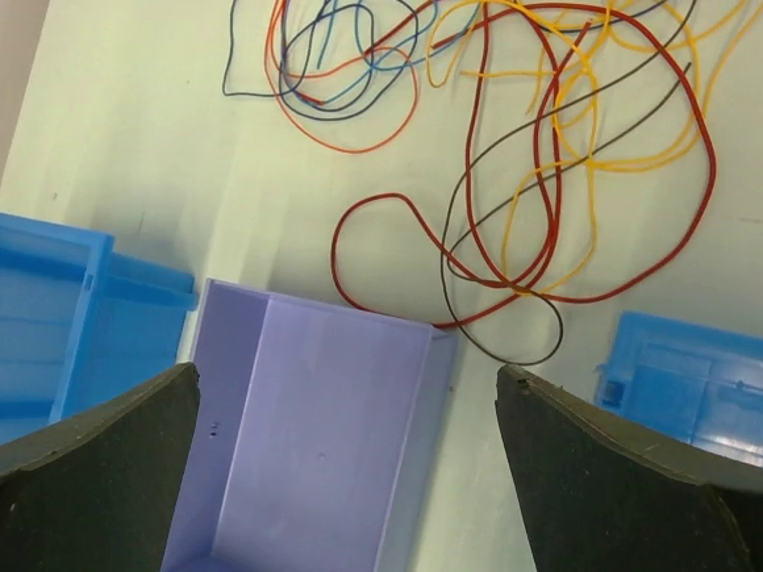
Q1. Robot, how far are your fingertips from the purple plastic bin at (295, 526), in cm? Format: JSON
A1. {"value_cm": 28.2}

